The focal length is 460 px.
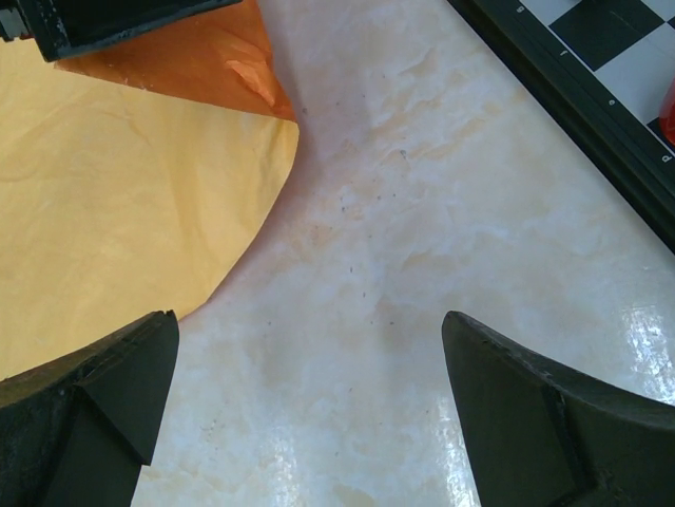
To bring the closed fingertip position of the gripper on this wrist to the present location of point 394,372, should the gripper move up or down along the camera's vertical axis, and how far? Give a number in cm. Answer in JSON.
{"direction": "down", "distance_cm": 4.9}

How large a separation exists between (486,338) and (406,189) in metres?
0.186

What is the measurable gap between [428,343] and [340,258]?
7.8cm

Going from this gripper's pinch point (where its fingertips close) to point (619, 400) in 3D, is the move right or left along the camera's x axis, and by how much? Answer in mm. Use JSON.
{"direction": "right", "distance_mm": 59}

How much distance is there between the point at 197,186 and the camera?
0.330 metres

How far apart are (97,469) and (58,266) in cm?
37.3

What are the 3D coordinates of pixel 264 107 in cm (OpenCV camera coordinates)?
(-3.7, -7.3, 22.8)

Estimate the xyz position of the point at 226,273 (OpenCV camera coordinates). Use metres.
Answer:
(-0.079, 0.014, 0.322)

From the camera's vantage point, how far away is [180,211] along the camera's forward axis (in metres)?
0.358

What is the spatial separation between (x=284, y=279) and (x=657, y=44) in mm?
237

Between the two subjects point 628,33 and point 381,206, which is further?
point 381,206

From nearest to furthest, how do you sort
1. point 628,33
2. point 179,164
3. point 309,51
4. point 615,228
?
point 628,33, point 615,228, point 309,51, point 179,164

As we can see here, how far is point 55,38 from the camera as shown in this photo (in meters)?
0.152

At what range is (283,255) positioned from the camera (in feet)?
1.037

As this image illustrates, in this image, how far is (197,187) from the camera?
1.085ft

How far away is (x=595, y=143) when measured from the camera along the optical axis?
23.8cm

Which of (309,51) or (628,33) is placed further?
(309,51)

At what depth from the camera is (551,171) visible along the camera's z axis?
25.9cm

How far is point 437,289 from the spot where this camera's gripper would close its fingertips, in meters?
0.141

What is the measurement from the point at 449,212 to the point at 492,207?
2.4cm

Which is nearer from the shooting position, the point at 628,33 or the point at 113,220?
the point at 628,33

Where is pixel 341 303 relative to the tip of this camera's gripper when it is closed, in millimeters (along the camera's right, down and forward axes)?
(13, 11, 144)

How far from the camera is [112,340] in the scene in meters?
0.107

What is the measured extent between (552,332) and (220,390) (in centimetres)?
21.5

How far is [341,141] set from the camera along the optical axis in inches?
12.41

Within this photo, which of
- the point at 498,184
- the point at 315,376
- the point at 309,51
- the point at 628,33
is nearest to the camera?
the point at 628,33

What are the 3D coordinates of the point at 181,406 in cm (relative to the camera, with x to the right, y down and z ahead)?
(-11.4, 11.1, 32.6)
